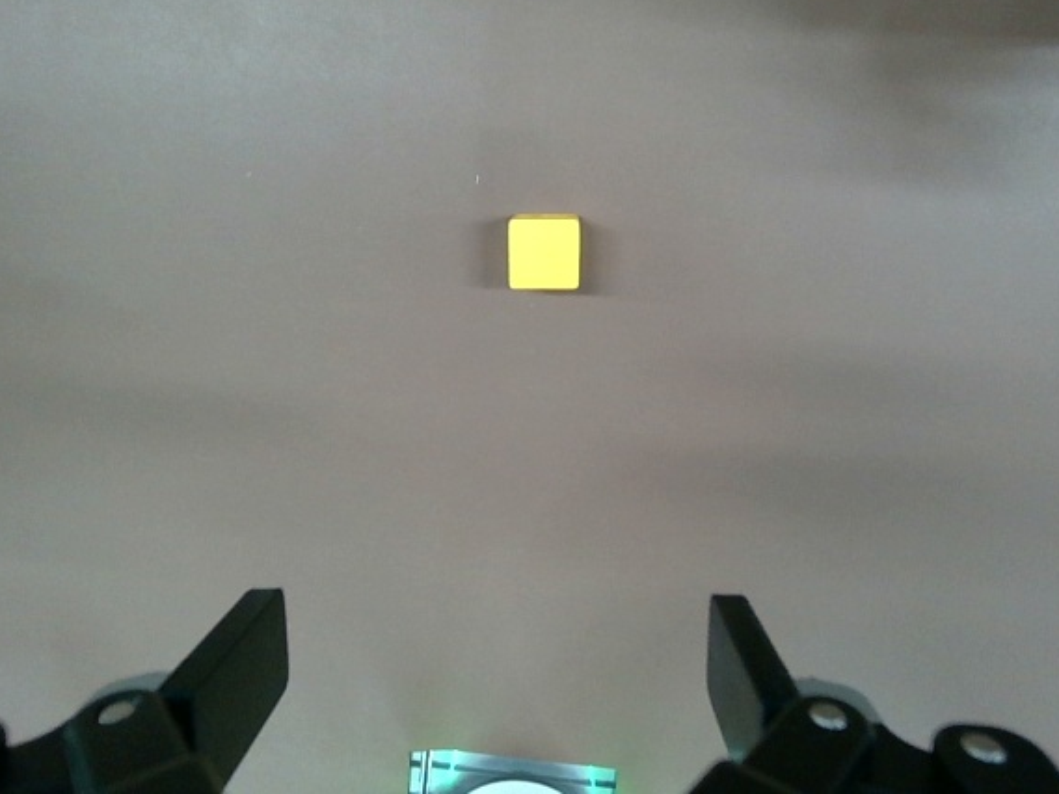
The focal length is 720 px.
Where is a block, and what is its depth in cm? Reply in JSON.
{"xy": [544, 240], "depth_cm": 49.9}
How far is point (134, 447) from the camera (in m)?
0.60
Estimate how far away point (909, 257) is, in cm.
54.6
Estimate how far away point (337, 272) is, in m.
0.56
